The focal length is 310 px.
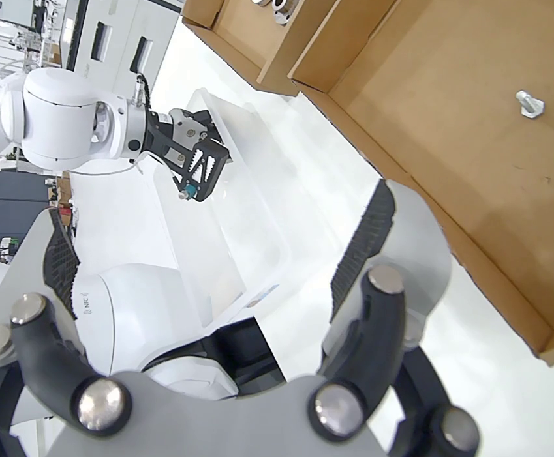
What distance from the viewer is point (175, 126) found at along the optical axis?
367 mm

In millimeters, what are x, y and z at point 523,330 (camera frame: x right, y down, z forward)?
(153, 63, 217)

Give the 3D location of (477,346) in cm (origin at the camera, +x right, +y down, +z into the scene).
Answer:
(16.3, 9.7, 28.6)

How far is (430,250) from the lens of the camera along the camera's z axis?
85 mm

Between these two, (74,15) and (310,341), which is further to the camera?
(74,15)

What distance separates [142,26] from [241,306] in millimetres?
936

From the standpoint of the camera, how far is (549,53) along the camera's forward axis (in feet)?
0.785

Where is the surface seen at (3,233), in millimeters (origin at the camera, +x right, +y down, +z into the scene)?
(-3218, 89, 3189)

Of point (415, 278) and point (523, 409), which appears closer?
point (415, 278)

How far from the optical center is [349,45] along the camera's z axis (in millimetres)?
335

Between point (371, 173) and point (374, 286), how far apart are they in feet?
0.955

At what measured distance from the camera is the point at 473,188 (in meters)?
0.282

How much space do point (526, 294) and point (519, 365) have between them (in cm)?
5.5

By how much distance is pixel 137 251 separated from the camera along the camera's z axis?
2373 mm

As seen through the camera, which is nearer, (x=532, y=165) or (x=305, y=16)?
(x=532, y=165)

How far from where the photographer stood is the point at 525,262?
258 millimetres

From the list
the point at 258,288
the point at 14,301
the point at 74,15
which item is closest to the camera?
the point at 14,301

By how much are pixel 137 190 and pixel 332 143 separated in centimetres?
241.2

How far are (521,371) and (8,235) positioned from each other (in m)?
4.454

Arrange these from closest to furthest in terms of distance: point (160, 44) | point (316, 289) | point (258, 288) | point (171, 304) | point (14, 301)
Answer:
1. point (14, 301)
2. point (258, 288)
3. point (316, 289)
4. point (171, 304)
5. point (160, 44)

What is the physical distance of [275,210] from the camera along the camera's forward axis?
0.328 metres

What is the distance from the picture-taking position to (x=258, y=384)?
0.569m

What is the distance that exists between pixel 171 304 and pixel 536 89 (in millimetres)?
530
